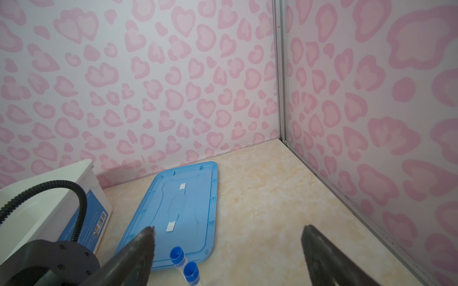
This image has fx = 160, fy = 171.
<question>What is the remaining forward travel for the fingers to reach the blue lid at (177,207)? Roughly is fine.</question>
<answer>28 centimeters</answer>
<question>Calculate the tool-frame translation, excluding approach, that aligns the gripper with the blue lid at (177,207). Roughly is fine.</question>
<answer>left by 14 centimeters and down by 28 centimeters</answer>
